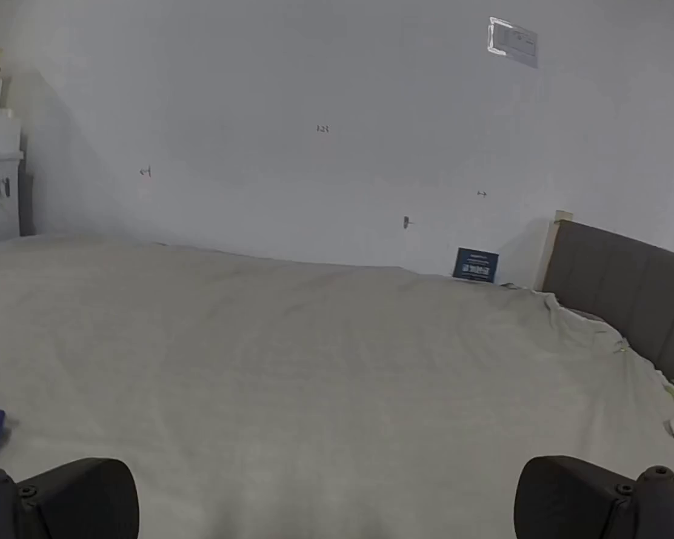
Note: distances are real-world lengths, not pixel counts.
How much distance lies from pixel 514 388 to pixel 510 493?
0.241m

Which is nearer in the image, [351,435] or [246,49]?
[351,435]

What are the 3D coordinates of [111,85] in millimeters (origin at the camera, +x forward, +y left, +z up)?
(1027, 865, 732)

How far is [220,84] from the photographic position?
1061 millimetres

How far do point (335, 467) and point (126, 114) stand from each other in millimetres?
1350

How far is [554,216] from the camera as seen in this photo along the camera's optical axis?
1196mm

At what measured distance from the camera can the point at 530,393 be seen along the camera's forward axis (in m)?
0.508

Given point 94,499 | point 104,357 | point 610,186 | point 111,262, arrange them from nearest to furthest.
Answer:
point 94,499
point 104,357
point 111,262
point 610,186

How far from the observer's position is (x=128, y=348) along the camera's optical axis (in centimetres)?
46.6

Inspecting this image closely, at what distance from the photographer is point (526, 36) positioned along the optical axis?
3.349 feet

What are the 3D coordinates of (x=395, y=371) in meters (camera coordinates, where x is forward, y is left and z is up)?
(0.541, -0.097, -0.166)

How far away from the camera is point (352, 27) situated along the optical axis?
40.28 inches

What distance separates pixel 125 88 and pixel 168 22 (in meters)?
0.301

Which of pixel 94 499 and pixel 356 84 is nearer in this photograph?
pixel 94 499

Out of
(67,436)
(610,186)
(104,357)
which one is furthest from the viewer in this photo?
(610,186)

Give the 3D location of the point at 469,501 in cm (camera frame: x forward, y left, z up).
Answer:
(29.9, -14.7, -24.9)

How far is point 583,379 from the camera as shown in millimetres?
548

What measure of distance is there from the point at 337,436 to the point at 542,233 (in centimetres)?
124.0

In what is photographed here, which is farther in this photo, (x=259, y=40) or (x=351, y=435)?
(x=259, y=40)

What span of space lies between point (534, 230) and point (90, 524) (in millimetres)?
1469

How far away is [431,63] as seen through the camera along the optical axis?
106.4 cm

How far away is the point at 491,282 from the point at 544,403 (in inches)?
33.75

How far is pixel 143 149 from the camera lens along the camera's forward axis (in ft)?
3.627
